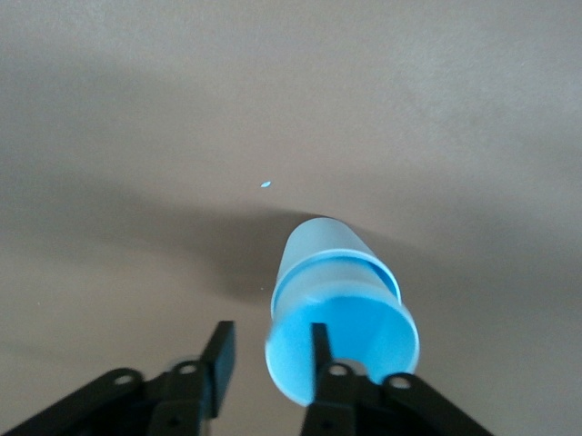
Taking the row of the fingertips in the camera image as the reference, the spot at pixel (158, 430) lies below it.
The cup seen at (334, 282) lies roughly 0.045 metres from the fingertips.
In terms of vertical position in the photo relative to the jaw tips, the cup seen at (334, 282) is further up.
